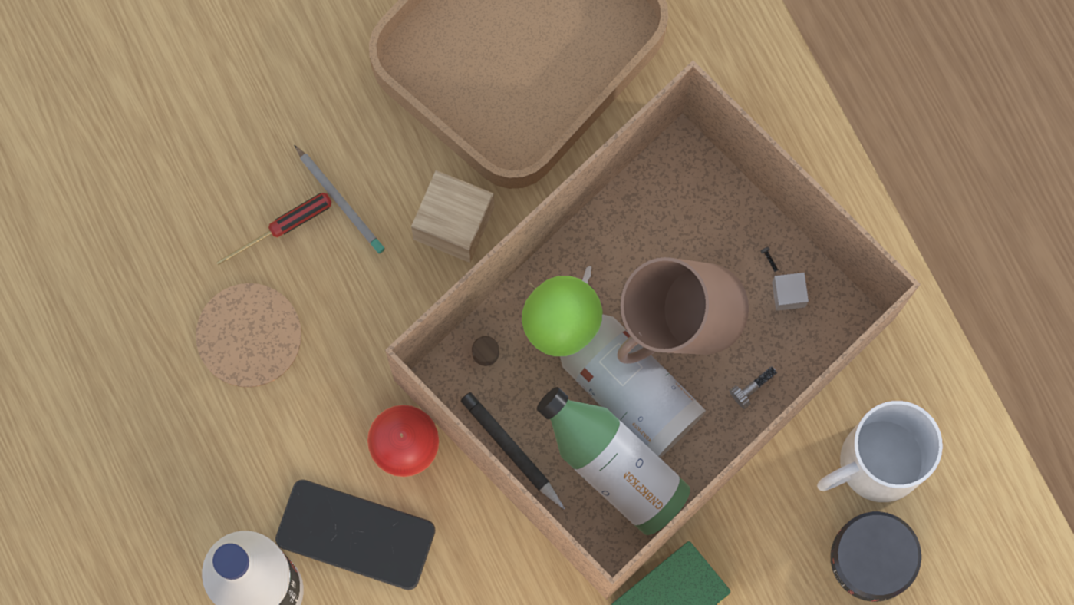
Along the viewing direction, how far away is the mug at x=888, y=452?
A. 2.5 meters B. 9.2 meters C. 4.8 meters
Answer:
A
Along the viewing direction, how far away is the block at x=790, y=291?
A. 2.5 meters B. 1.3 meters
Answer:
A
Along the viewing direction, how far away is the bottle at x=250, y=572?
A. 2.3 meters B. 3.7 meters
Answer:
A
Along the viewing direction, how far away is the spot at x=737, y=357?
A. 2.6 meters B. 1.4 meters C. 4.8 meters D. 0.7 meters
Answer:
A
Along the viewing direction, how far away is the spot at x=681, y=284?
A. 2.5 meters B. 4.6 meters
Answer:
A
